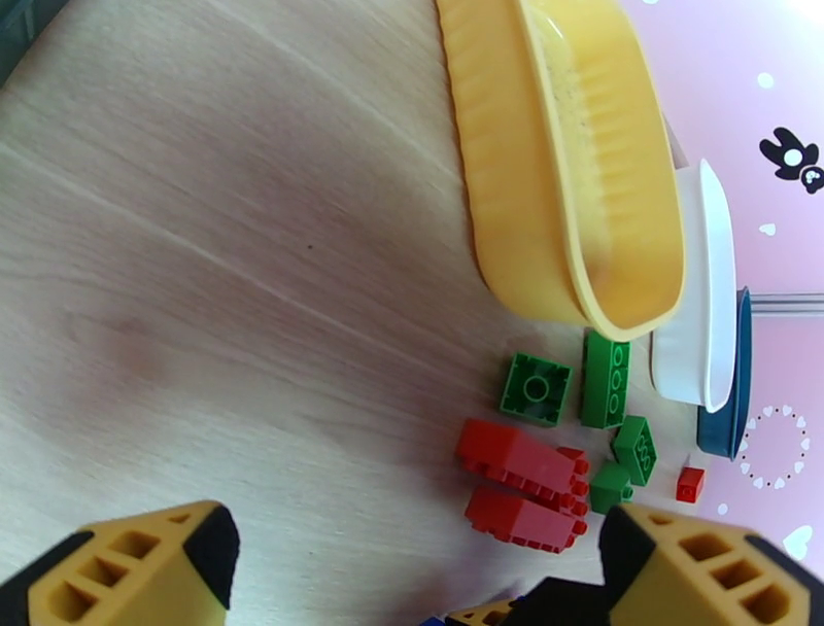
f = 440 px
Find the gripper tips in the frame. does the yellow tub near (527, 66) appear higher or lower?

In the frame, the yellow tub near (527, 66) appears higher than the gripper tips.

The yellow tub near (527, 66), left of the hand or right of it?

Right, no doubt.

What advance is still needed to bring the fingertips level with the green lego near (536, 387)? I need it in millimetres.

Roughly 118 mm ahead of the tips.

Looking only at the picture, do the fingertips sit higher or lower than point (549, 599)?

The fingertips are higher in the picture.

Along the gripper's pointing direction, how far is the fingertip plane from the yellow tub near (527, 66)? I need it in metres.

0.120 m more.

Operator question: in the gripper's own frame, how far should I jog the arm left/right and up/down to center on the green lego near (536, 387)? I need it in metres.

It's 0.060 m right and 0.045 m down.

